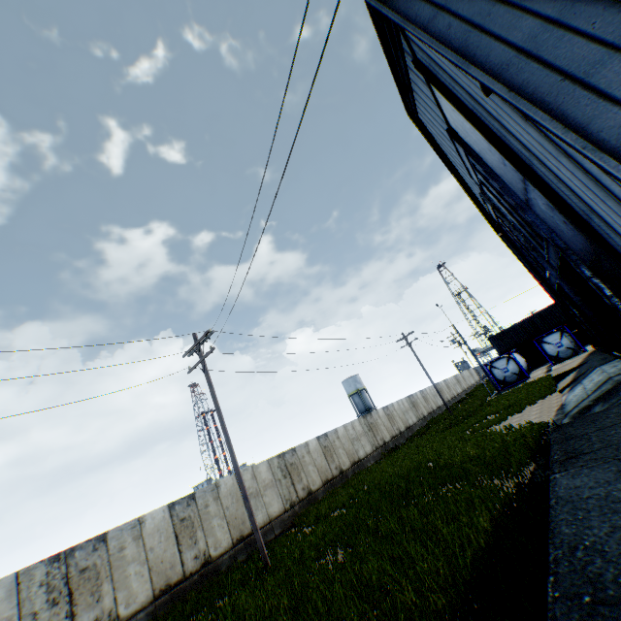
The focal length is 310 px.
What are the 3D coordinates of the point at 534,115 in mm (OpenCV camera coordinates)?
(2901, -2523, 4027)

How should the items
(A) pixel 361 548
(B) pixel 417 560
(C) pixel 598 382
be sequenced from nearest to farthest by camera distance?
(B) pixel 417 560
(A) pixel 361 548
(C) pixel 598 382

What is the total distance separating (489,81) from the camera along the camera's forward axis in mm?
4586

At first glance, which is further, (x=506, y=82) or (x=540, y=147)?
(x=540, y=147)

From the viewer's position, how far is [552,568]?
12.5ft

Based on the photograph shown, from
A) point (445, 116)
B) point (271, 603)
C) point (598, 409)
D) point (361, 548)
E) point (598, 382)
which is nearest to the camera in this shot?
point (271, 603)

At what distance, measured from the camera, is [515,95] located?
426 cm

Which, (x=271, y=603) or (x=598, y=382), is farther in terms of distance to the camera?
(x=598, y=382)

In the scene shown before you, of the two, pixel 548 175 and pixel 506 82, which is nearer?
pixel 506 82

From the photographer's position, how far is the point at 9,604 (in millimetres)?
9414

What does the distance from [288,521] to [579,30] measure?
67.9 ft

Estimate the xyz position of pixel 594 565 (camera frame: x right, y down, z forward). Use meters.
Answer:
(3.23, 2.90, 3.53)

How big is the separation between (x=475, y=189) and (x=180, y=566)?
82.4ft

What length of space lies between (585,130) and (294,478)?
20.3 metres

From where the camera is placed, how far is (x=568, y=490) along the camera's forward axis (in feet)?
17.7

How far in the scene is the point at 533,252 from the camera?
15.8 metres

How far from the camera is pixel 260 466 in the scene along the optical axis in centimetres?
1797

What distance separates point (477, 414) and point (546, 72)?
77.5 ft

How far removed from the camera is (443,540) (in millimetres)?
6168

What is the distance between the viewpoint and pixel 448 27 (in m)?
5.52

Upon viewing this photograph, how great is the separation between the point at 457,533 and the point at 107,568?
40.7 feet

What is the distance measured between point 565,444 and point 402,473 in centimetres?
848

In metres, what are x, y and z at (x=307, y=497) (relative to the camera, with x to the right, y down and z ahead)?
(-0.21, 11.40, 18.95)
